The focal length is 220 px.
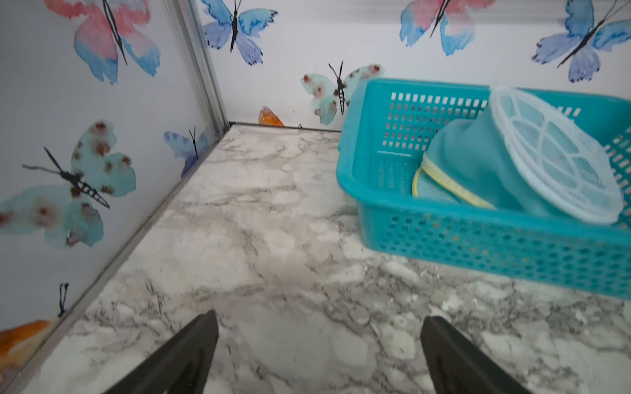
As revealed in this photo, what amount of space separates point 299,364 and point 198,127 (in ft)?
1.44

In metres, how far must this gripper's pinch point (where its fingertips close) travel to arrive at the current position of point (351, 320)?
0.12

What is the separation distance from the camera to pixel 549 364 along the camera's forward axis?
0.585ft

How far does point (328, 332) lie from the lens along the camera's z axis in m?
0.19

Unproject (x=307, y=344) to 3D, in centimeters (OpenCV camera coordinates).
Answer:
(-1.0, 11.4, 18.8)

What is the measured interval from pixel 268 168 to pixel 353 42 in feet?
0.79

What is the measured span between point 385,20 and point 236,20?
0.802 feet

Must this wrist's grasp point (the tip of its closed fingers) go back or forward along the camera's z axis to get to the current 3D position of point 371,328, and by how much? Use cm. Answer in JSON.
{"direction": "forward", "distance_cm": 10.1}

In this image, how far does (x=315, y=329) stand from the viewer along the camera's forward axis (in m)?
0.20

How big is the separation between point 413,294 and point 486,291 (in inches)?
2.90

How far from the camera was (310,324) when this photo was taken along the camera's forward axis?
198 mm

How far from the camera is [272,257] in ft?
0.80

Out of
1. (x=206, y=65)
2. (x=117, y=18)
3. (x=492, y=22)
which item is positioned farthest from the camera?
(x=206, y=65)

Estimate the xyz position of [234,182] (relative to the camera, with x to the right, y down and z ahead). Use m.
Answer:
(-0.124, -0.026, 0.328)

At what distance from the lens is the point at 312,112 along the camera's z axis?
0.45 meters

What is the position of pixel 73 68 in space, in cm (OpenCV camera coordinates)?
(-28.0, -14.3, 25.3)

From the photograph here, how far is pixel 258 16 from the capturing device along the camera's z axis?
0.36m

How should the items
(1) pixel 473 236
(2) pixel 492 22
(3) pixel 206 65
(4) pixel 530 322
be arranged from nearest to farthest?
(1) pixel 473 236 → (4) pixel 530 322 → (2) pixel 492 22 → (3) pixel 206 65

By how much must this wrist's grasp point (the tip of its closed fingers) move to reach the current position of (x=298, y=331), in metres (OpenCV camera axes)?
(-0.017, 0.057, 0.099)

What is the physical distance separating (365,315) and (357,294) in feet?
0.06

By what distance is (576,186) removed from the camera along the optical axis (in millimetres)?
221

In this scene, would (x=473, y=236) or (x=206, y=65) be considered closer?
(x=473, y=236)

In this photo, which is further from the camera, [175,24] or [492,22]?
[175,24]

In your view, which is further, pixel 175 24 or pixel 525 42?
pixel 175 24

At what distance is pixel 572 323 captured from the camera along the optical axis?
199 millimetres

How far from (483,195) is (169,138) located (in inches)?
18.85

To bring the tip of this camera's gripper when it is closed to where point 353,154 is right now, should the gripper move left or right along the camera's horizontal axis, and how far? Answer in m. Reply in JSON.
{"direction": "right", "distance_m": 0.031}
